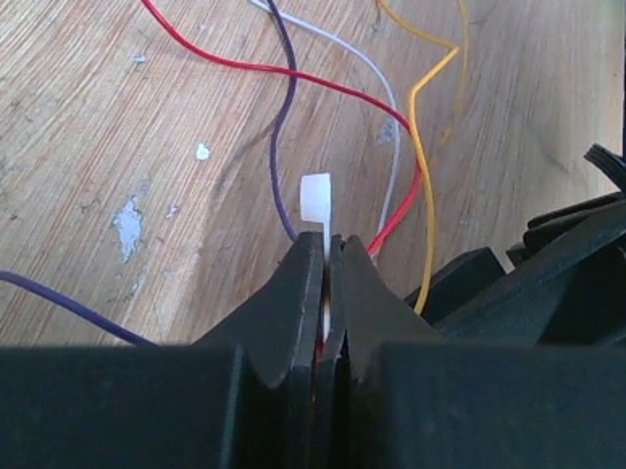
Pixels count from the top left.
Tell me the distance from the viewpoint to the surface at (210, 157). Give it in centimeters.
20.2 cm
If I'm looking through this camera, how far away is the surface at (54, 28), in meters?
0.180 m
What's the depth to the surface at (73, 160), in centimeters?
17.6 cm
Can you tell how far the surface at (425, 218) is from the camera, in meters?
0.256 m
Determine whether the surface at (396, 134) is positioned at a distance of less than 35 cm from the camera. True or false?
true
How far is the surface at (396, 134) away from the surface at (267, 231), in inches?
3.1 in
